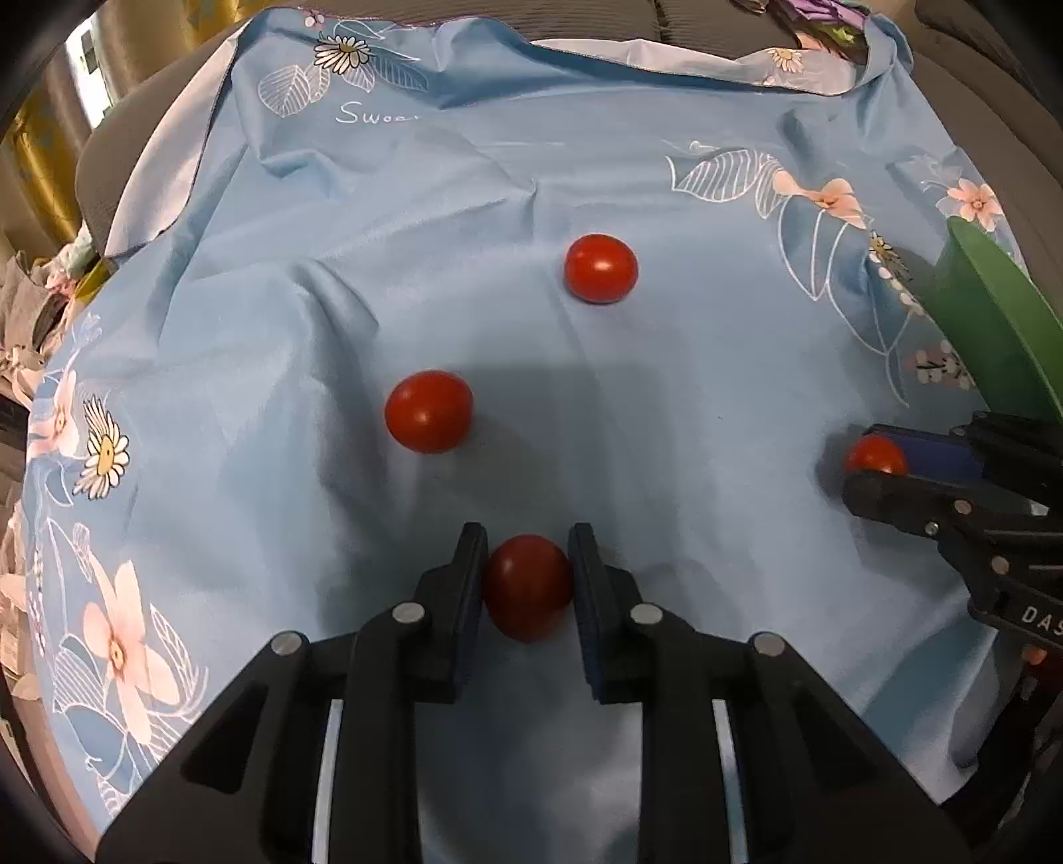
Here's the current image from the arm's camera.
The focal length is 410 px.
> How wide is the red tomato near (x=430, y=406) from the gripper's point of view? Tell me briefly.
2.9 centimeters, roughly.
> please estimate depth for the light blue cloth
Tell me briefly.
The light blue cloth sits about 15.4 centimeters away.
